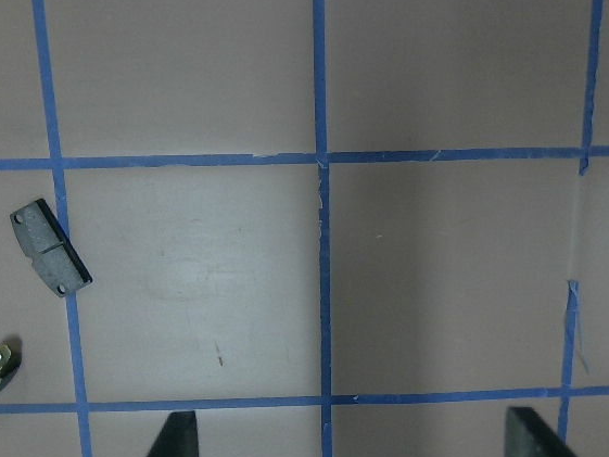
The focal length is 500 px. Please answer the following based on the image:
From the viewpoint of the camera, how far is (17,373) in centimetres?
49.0

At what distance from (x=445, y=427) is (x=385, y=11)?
0.404 metres

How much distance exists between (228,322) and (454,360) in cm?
22.6

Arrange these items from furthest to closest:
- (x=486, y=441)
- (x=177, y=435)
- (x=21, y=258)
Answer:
(x=486, y=441)
(x=21, y=258)
(x=177, y=435)

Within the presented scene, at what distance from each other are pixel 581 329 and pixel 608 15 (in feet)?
0.959

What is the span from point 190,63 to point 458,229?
287 mm

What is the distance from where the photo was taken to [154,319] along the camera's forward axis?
484mm

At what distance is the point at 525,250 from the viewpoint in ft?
1.570

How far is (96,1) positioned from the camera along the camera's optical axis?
1.434ft

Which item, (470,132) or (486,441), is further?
(486,441)

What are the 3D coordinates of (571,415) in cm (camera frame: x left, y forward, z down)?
(-27.3, 50.7, 19.1)

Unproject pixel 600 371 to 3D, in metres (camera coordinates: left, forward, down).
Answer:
(-0.298, 0.500, 0.144)

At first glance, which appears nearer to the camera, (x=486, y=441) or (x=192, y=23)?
(x=192, y=23)

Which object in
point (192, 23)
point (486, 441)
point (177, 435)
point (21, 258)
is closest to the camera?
point (177, 435)

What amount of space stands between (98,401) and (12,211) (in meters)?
0.200

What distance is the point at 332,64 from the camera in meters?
0.449

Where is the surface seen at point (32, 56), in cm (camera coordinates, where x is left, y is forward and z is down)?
(23.8, 44.4, -15.0)

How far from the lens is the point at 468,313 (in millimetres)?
488

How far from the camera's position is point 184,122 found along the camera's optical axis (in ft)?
1.491

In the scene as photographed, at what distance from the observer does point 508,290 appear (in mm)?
485

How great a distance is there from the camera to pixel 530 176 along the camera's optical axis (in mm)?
467

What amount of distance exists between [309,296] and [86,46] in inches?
11.82

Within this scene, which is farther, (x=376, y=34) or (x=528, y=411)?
(x=376, y=34)
